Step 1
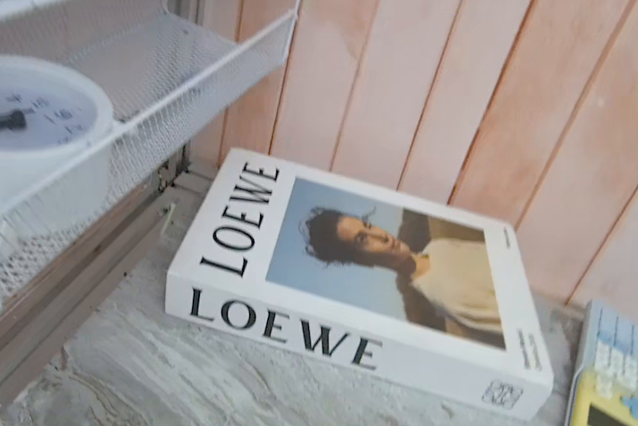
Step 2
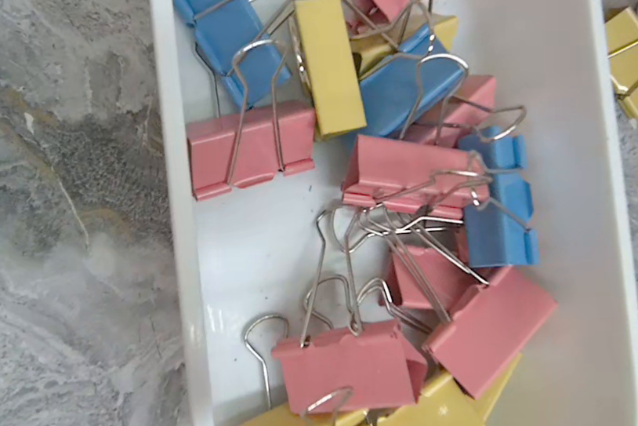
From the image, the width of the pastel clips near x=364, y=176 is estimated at 26 millimetres.
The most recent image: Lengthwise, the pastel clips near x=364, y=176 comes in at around 55 millimetres.
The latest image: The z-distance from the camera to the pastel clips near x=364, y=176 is 191 millimetres.
